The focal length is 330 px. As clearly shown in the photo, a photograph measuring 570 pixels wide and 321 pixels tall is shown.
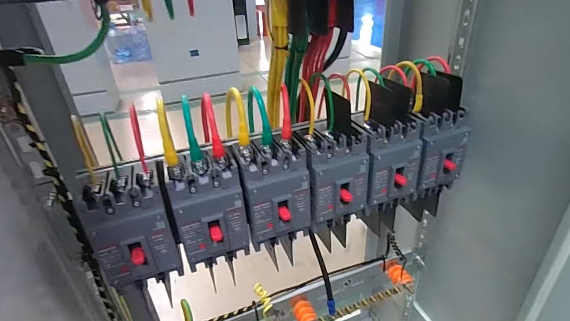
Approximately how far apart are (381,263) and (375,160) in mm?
303

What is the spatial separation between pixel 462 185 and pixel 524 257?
144 millimetres

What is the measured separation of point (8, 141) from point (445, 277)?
72.6 centimetres

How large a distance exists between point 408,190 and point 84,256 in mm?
424

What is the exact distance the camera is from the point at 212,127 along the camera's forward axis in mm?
366

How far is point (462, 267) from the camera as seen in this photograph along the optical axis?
2.082ft

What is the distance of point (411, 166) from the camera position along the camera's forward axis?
441mm

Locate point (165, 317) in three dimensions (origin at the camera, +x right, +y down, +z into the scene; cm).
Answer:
(-32.2, 42.5, 90.0)

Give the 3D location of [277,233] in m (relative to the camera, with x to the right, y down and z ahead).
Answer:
(-0.010, 0.090, 0.412)

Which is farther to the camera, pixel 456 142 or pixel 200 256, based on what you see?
pixel 456 142

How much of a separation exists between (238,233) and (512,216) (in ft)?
1.461

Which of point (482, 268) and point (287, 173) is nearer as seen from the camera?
point (287, 173)

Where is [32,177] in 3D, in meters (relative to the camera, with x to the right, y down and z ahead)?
(-0.262, 0.018, 0.346)

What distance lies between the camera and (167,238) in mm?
356

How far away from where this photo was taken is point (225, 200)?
0.363 meters

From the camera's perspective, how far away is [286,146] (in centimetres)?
40.7

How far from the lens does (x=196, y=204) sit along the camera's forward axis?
353mm

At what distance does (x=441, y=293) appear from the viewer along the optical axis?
0.682m

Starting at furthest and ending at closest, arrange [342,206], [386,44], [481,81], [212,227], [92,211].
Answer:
[386,44] > [481,81] > [342,206] > [212,227] > [92,211]

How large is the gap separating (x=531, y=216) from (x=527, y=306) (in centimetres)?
13.1

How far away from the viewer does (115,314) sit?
45.8cm

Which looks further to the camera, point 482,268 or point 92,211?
point 482,268

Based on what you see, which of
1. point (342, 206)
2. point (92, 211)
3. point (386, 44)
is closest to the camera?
point (92, 211)
